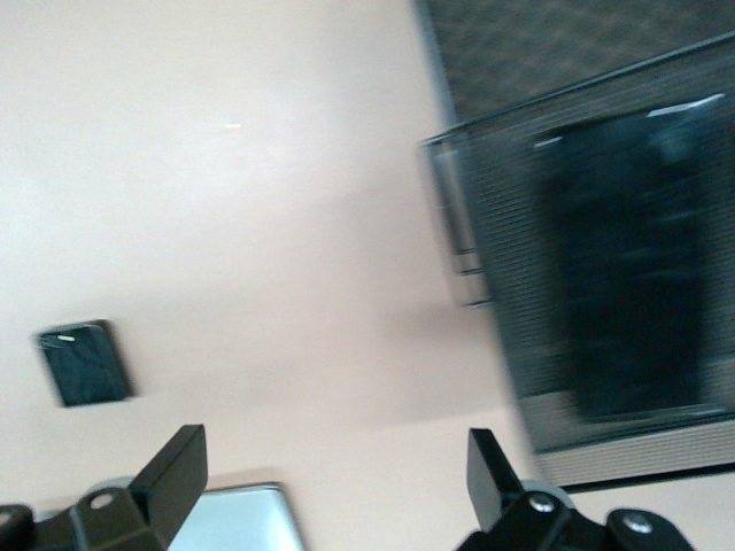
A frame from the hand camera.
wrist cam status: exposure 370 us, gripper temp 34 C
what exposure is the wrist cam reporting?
The wrist cam exposure is 370 us.
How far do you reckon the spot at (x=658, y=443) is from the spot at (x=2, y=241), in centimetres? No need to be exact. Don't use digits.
Fifty-five centimetres
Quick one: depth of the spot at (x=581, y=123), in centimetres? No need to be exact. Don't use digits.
Twenty centimetres
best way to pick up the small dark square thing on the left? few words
grip gently by opposite edges
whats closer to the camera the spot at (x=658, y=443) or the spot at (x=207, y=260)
The spot at (x=658, y=443)
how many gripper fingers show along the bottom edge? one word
Two
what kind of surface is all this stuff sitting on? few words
plain, pale, smooth surface
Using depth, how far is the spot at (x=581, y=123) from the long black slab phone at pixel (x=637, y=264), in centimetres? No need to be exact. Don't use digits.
Seven centimetres
